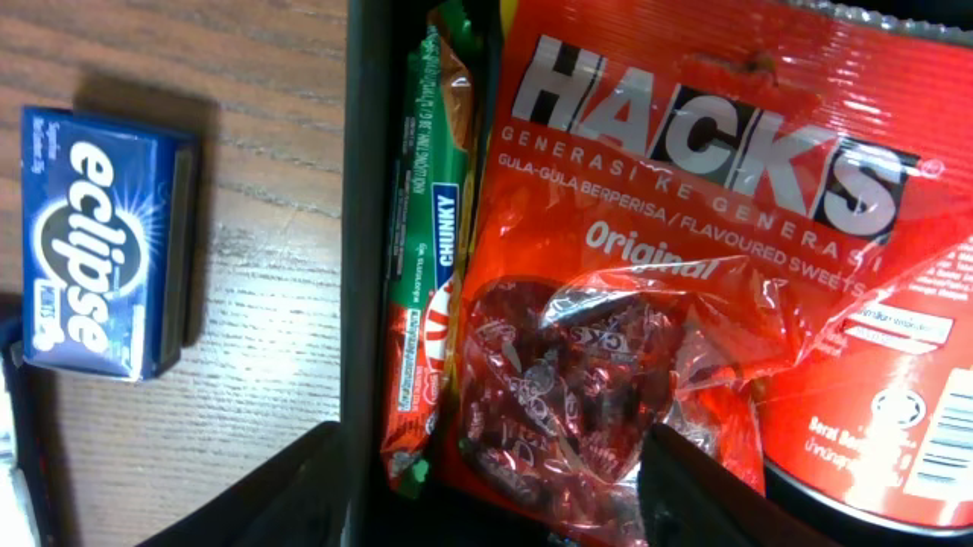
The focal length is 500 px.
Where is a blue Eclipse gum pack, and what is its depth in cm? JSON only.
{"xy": [110, 167], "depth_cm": 13.5}
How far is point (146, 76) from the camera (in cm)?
14.9
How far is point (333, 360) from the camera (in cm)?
18.1
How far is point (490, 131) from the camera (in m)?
0.127
